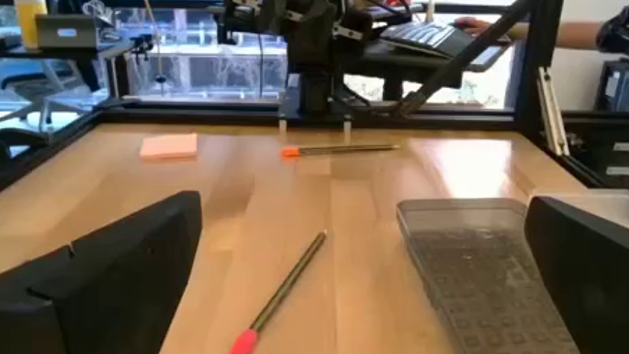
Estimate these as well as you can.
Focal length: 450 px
* **fingertips to the red-tipped pencil at [245, 343]:** left: 65 mm, then down: 182 mm, then forward: 145 mm
